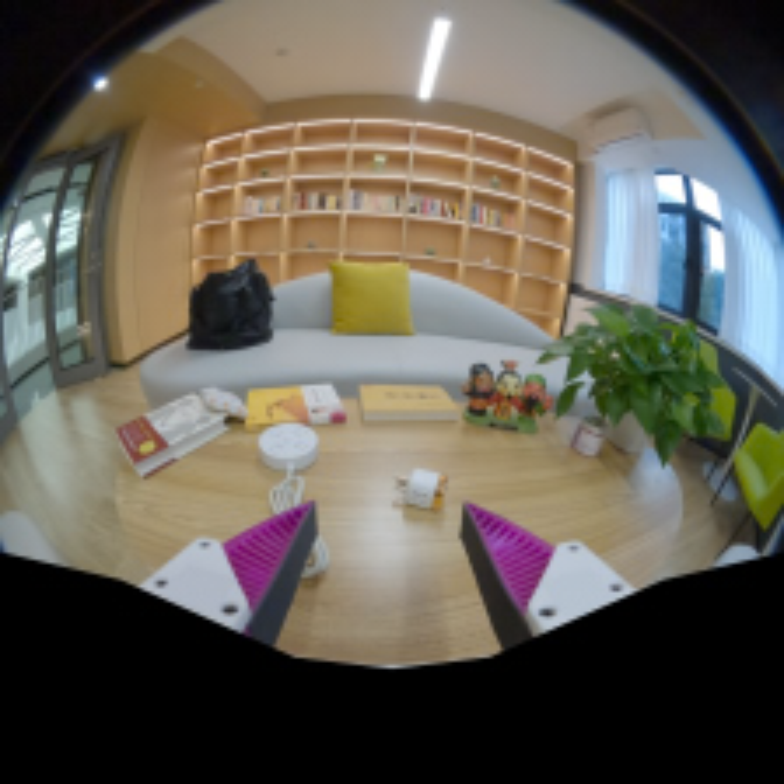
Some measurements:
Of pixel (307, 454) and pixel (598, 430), pixel (598, 430) is higher.
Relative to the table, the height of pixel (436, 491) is 31 mm.
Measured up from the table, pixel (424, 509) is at 0 mm.
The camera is 313 mm above the table.
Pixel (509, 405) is 41 mm above the table.
